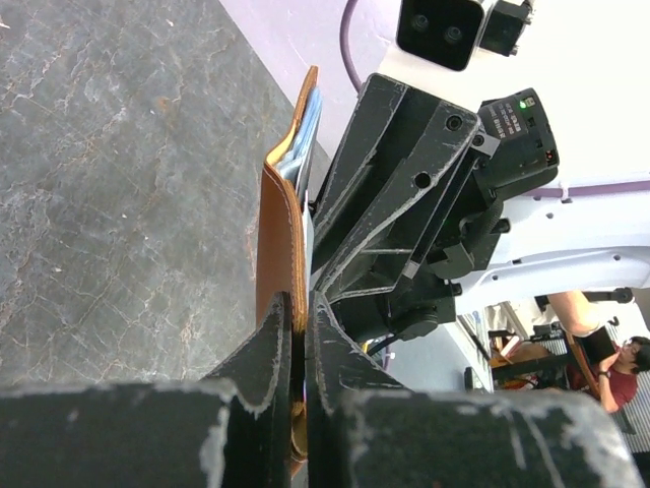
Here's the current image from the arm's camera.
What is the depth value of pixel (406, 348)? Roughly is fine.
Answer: 69 centimetres
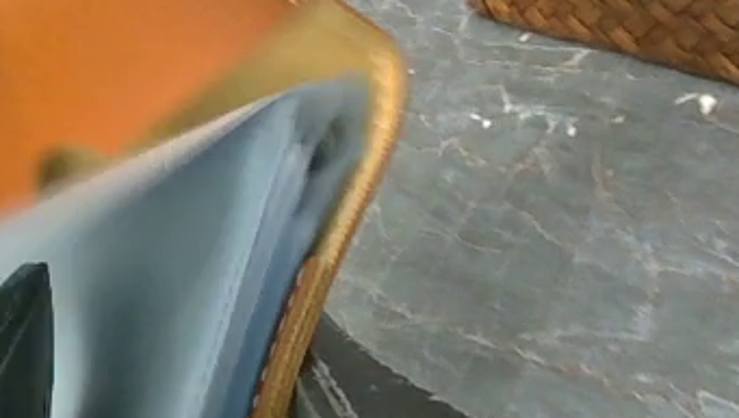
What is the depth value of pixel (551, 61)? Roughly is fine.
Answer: 37 centimetres
